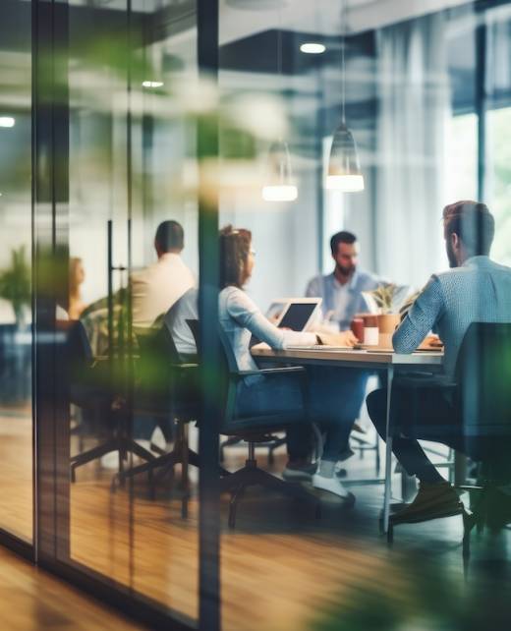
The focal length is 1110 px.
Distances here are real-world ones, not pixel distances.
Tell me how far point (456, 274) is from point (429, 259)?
31.7 inches

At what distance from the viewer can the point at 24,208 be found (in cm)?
486

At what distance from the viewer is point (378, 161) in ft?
20.4

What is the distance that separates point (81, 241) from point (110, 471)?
0.93 m

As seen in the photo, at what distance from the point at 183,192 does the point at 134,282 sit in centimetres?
51

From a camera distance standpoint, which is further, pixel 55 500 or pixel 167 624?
pixel 55 500

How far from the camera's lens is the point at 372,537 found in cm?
338

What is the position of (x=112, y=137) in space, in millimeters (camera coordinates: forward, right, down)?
(3768, -487, -607)

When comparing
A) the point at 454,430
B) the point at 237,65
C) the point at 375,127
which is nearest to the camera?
the point at 454,430

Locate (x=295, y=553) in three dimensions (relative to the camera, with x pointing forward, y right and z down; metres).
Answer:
(3.65, 0.13, 0.79)

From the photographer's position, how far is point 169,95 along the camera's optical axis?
3.31 m

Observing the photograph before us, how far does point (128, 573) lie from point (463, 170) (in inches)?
73.7

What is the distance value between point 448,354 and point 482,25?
122cm

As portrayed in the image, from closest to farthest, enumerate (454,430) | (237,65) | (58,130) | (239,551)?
1. (454,430)
2. (239,551)
3. (58,130)
4. (237,65)

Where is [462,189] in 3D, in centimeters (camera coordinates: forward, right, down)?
(260, 49, -30)

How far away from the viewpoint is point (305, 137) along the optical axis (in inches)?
368

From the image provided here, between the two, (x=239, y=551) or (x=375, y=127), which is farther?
(x=375, y=127)

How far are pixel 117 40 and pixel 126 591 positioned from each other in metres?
1.87

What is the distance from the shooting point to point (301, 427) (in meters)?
4.90

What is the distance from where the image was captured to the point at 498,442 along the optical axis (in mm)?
2619

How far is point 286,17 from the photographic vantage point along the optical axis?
8625 mm

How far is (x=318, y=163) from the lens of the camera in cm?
970

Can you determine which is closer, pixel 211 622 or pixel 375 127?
pixel 211 622
